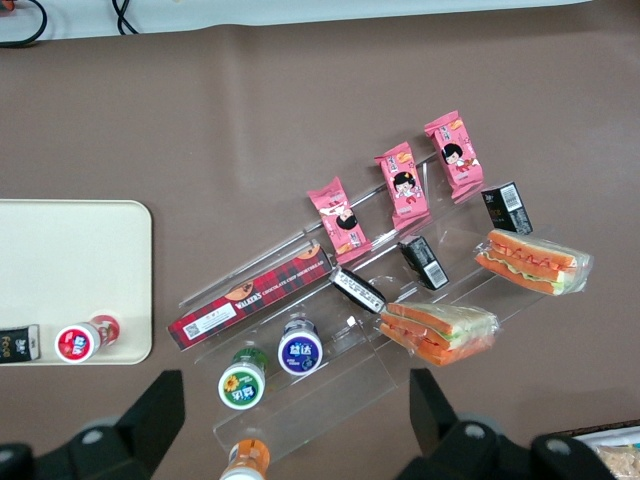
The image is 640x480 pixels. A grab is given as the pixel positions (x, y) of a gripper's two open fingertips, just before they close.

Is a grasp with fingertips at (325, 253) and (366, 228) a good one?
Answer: No

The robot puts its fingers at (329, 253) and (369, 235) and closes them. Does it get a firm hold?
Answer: No

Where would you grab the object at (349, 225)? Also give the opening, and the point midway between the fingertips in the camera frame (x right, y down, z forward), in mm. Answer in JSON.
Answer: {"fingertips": [[317, 225], [354, 206]], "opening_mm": 65, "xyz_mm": [18, -38, 604]}

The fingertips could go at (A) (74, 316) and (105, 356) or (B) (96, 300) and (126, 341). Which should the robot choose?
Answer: A

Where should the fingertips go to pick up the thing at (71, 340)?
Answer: [[76, 316], [98, 360]]

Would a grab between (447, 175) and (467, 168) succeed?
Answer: No

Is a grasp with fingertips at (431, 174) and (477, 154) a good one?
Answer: Yes

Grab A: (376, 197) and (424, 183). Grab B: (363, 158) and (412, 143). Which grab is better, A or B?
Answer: A

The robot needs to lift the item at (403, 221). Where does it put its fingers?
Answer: [[381, 207], [417, 165]]

